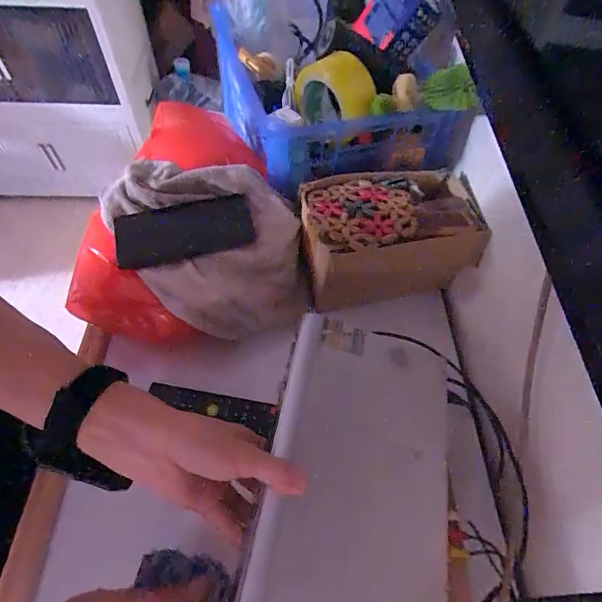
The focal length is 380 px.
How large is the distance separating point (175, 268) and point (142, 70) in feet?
4.689

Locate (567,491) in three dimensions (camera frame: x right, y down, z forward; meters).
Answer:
(0.244, 0.174, 0.352)

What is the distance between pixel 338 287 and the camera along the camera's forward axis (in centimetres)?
48.8

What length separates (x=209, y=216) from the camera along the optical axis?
0.486 m

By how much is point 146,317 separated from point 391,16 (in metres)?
0.597

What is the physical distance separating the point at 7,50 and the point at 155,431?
160.6cm

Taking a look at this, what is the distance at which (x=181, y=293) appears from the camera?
44.8 centimetres

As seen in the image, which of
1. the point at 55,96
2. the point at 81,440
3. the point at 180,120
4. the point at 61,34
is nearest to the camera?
the point at 81,440

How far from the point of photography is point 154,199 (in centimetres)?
47.8

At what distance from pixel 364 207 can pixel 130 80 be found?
144.4 centimetres

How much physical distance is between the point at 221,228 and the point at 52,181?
1.525 m

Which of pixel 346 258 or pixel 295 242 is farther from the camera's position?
pixel 295 242

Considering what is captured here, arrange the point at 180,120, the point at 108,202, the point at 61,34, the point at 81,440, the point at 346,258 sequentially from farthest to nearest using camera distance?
the point at 61,34, the point at 180,120, the point at 108,202, the point at 346,258, the point at 81,440

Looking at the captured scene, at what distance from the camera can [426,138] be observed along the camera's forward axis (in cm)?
55.3

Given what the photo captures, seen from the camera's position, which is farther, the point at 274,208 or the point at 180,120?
the point at 180,120

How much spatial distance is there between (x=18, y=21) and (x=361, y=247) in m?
1.487

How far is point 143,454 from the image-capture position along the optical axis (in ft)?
0.867

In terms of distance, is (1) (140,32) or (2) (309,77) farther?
(1) (140,32)

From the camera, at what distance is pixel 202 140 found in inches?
22.16

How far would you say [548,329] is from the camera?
344 millimetres

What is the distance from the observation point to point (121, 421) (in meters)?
0.267

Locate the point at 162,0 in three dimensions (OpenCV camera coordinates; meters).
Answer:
(-0.534, -1.160, 1.488)

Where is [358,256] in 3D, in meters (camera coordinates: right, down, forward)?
(0.066, -0.050, 0.442)
